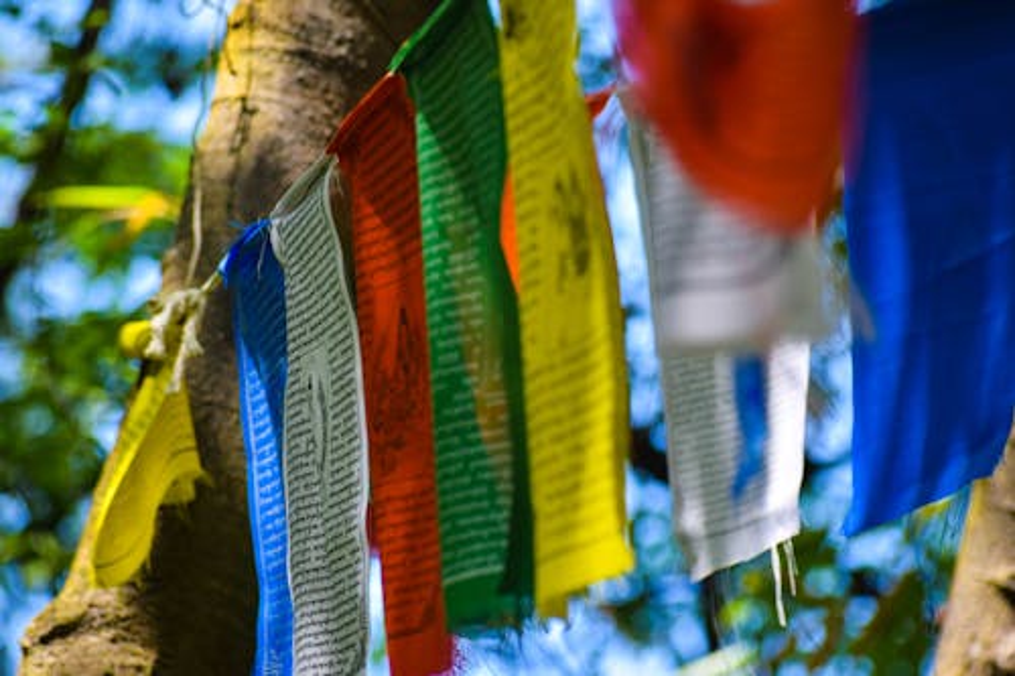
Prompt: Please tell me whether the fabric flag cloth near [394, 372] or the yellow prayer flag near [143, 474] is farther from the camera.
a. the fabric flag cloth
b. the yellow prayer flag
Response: b

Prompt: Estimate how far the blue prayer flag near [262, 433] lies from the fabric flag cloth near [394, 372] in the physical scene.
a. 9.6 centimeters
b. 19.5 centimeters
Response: b

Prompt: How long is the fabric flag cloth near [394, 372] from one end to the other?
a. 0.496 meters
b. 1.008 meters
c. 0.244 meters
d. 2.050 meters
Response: c

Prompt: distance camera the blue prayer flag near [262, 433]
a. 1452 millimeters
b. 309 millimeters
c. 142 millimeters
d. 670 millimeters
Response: a

